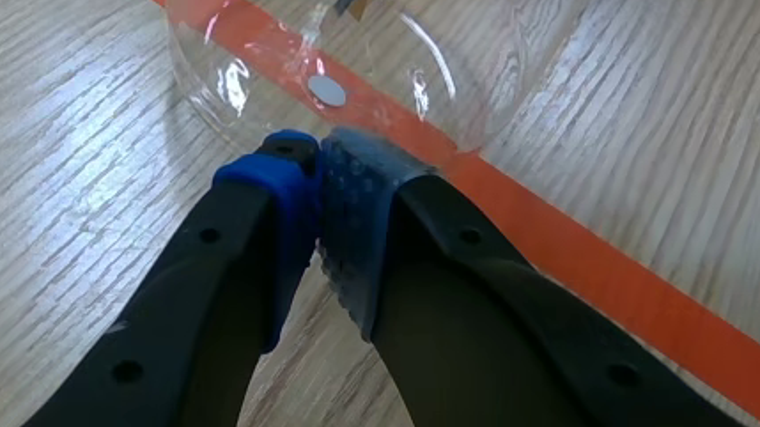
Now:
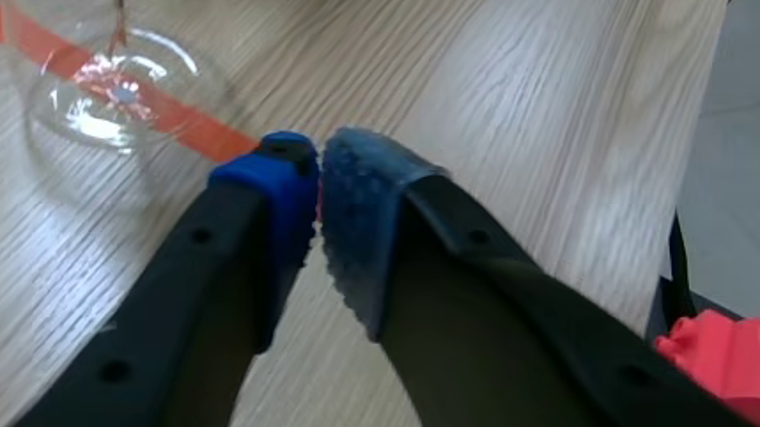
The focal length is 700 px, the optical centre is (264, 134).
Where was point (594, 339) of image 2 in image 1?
on the gripper
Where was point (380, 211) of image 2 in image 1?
on the gripper
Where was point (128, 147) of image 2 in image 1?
hidden
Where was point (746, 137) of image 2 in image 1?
out of view
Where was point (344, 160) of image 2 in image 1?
on the gripper
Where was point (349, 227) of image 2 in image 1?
on the gripper
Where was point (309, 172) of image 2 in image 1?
on the gripper
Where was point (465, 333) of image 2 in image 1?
on the gripper
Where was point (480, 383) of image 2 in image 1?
on the gripper
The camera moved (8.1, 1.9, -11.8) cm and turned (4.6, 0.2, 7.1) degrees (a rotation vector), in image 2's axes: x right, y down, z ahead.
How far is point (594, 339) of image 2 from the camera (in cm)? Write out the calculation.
Match in image 1: it moves with the camera, so can't triangulate
Depth by eye ≈ 7.0 cm
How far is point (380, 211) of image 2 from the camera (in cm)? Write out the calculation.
Match in image 1: it moves with the camera, so can't triangulate
Depth by eye ≈ 10.4 cm
